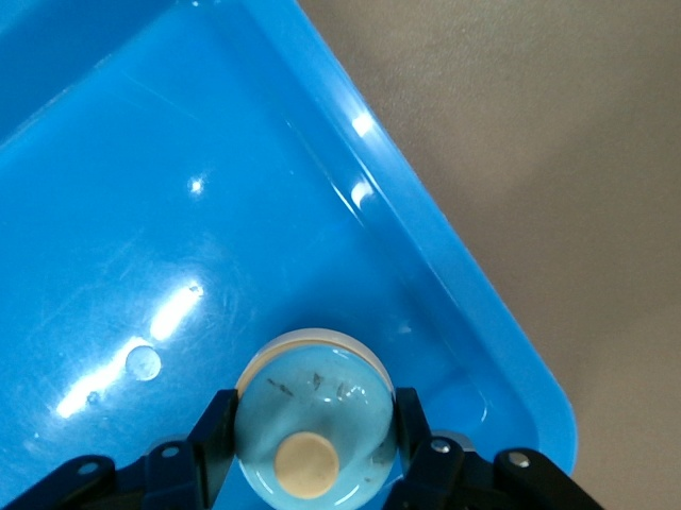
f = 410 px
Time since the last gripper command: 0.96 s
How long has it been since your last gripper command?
It has been 0.96 s since my last gripper command.
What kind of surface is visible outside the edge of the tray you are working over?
It is a plain brownish-beige surface.
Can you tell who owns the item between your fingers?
No, I can't tell who owns it from this photo.
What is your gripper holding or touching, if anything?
A round, light blue dome-shaped object
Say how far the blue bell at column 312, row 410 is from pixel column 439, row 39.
Around 14.8 cm.
